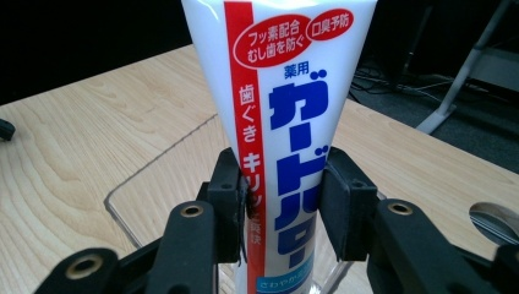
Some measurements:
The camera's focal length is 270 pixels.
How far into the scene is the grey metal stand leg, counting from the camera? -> 138.4 cm
